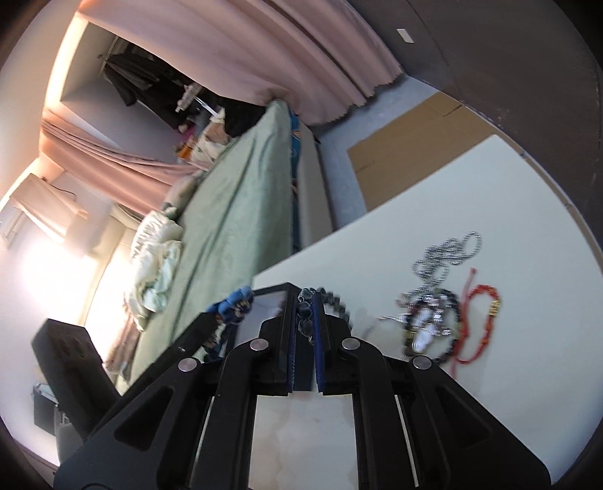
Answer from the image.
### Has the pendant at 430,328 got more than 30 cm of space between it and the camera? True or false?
False

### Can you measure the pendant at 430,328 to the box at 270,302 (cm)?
19.7

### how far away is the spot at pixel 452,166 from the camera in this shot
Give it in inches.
8.8

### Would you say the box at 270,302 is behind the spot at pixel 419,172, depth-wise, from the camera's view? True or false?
False

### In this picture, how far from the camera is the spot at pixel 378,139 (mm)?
1097

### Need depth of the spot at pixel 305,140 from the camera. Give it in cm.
124.4

